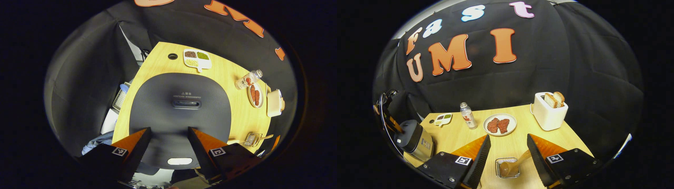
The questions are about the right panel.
- point (544, 120) observed depth: 15.8 inches.
- point (469, 71) camera depth: 23.3 inches.
- point (497, 74) depth estimate: 24.4 inches.
- measured distance point (497, 74) to point (455, 43): 16.4 inches.
- point (463, 42) depth from viewpoint: 19.2 inches.
- point (466, 118) observed depth: 17.9 inches.
- camera depth of point (465, 155): 2.9 inches.
- point (455, 43) depth from viewpoint: 18.9 inches.
